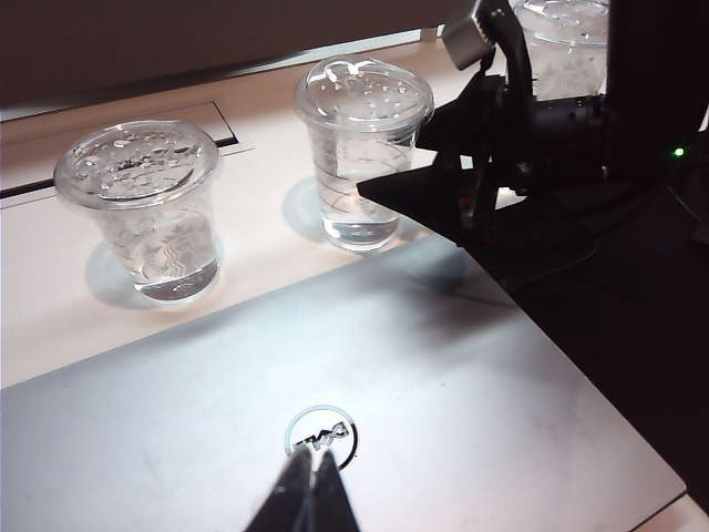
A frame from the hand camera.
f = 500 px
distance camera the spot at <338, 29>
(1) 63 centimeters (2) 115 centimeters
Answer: (1)
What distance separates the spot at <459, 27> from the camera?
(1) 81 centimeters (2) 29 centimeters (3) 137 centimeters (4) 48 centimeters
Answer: (2)
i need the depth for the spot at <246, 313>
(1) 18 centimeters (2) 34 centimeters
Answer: (2)
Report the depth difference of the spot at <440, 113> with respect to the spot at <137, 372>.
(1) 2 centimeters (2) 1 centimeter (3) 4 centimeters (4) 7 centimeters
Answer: (4)
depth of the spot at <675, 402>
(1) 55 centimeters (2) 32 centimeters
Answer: (2)
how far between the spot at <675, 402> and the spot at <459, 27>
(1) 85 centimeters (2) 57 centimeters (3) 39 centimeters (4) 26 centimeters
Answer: (4)
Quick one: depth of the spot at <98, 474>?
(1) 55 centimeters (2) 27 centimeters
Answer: (2)
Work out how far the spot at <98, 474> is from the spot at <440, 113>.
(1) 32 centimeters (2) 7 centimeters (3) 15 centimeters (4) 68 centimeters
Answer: (1)
